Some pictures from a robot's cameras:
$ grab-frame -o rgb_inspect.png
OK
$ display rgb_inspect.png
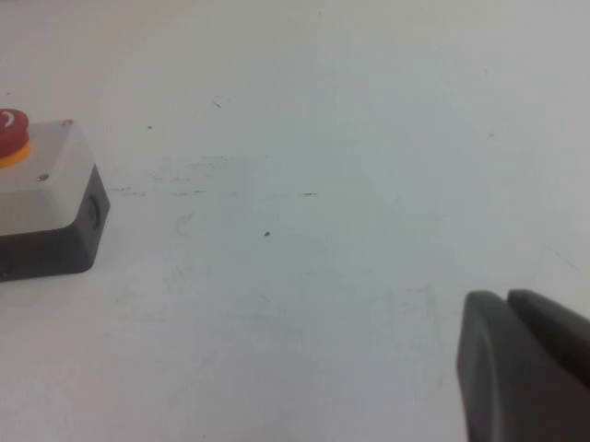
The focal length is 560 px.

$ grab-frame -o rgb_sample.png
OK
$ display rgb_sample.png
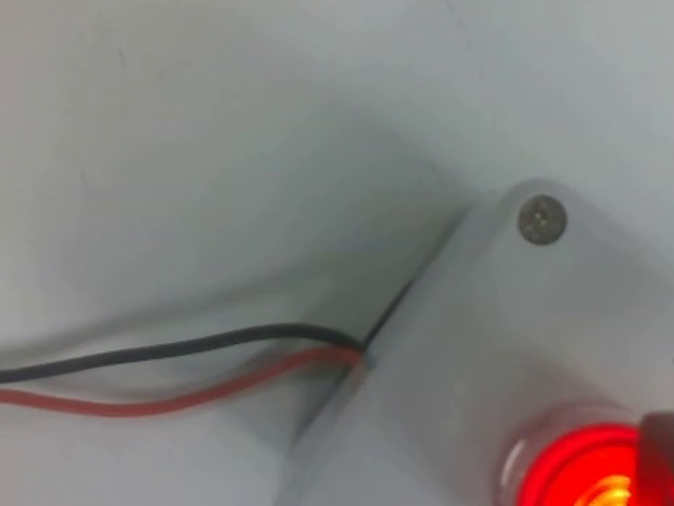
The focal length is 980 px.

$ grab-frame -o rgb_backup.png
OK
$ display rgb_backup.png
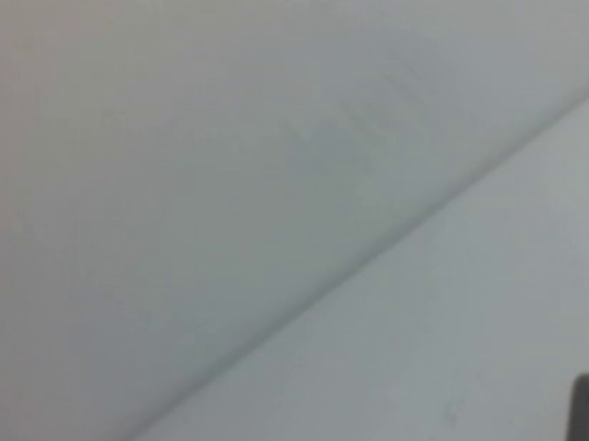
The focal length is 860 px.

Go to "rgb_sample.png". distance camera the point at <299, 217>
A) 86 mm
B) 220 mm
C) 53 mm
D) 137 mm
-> B
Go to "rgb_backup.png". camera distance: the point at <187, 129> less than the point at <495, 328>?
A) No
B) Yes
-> A
